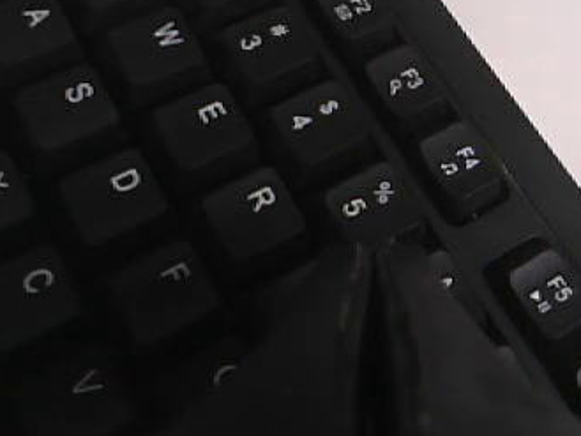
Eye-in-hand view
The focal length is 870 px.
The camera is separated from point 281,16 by 17 cm.
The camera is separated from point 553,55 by 20 cm.
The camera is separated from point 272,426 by 7 cm.
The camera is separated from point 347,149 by 16 cm.
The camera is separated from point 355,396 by 8 cm.
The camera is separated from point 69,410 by 14 cm.
